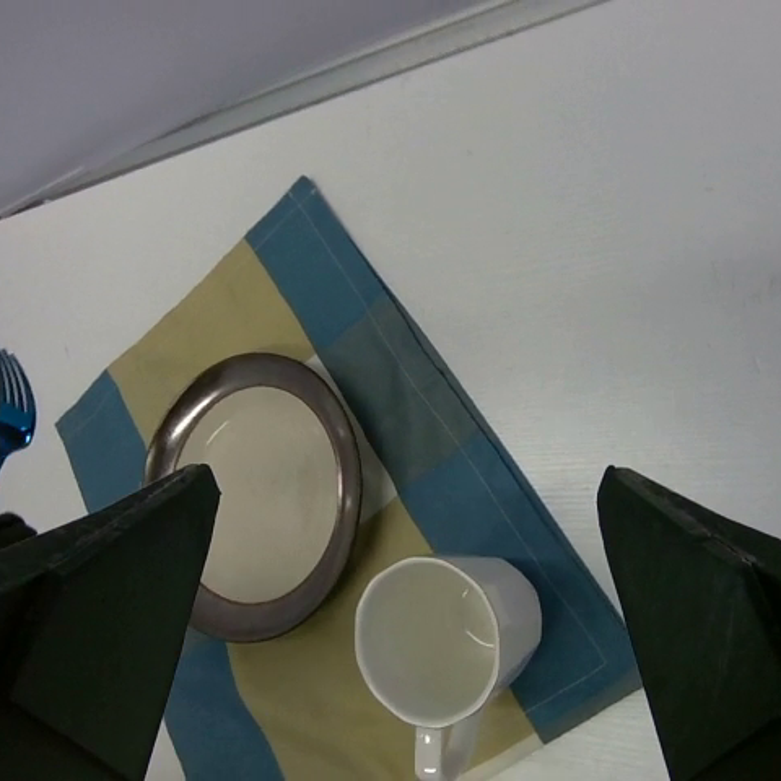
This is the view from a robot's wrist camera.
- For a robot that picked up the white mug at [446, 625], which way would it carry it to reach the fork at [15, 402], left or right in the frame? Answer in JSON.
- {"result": "left"}
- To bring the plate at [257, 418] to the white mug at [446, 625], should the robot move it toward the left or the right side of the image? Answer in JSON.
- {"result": "right"}
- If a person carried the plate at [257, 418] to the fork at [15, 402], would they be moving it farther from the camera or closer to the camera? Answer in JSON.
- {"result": "closer"}
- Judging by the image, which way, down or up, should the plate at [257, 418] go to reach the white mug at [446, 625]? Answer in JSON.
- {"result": "down"}
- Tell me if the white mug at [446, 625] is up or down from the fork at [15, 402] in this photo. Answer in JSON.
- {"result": "down"}
